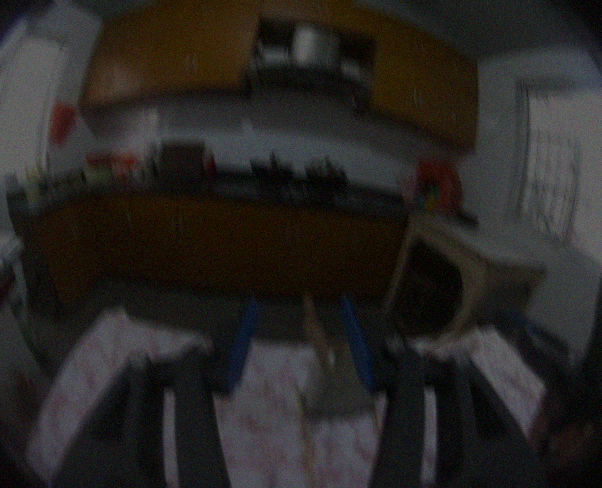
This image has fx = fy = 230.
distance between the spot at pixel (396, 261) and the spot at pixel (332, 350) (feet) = 5
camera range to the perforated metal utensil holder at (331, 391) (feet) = 1
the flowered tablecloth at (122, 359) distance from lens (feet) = 1
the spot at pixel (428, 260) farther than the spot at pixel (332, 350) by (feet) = 4
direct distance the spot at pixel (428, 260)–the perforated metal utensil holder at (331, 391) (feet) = 5
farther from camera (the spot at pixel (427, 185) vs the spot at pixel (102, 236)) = spot at pixel (427, 185)
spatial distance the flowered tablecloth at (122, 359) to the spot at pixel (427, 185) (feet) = 8
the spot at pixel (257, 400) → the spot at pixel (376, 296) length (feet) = 5
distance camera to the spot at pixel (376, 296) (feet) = 6
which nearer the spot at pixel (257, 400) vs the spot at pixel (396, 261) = spot at pixel (257, 400)
